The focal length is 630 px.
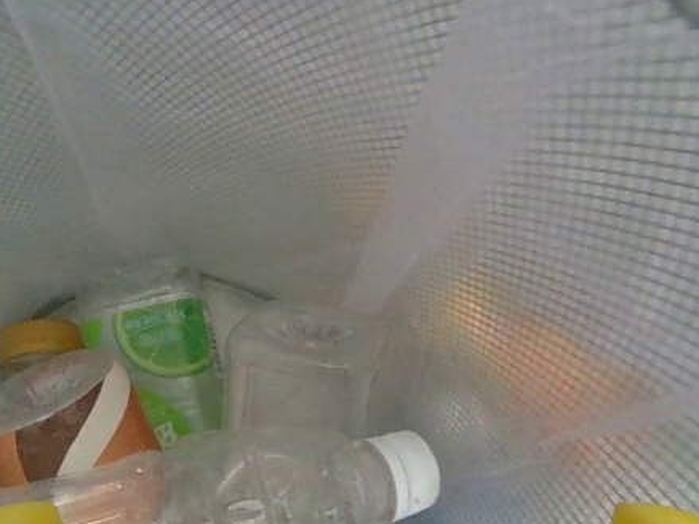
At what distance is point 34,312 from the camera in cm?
29.8

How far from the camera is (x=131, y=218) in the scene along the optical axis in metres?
0.24

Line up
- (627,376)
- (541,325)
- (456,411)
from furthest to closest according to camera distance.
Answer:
1. (456,411)
2. (541,325)
3. (627,376)

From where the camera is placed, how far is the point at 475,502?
0.21m

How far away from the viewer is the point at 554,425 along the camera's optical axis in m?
0.17

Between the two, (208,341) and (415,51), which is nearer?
(415,51)

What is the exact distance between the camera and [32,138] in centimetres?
17.7

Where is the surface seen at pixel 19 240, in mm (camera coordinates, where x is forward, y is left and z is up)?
(228, 122, 8)

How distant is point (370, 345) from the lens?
249 millimetres

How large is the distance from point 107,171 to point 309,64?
0.09 meters

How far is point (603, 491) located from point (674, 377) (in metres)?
0.04

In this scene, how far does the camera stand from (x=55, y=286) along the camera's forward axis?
285 millimetres

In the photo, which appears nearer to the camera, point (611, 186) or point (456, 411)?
point (611, 186)

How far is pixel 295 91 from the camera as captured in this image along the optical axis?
160 millimetres

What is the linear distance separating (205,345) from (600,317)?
192mm

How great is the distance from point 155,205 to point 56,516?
6.00 inches

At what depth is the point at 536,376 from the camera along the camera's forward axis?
17.7 centimetres

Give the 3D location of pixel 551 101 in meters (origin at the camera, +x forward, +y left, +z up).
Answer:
(0.126, -0.039, 0.031)

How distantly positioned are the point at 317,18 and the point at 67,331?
22.0 cm

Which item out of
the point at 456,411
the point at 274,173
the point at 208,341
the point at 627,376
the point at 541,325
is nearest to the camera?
the point at 627,376

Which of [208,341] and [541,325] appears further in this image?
[208,341]

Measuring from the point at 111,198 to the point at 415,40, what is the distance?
0.433 feet

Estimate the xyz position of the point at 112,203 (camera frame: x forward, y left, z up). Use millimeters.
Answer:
(223, 85, 21)
